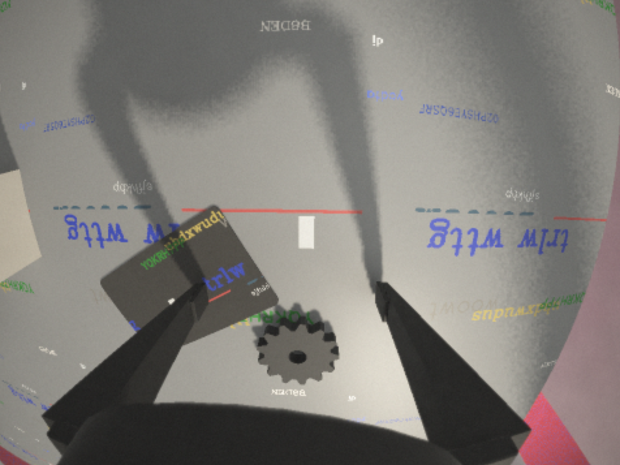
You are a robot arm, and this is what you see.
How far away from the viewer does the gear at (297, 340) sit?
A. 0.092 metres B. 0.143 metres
B
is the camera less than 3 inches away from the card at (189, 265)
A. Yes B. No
B
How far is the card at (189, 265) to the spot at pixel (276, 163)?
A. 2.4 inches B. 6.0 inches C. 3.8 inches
A
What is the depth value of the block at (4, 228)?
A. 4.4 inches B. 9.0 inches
A
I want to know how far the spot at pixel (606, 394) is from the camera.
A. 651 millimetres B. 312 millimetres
B
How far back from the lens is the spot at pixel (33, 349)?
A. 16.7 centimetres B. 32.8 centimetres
A
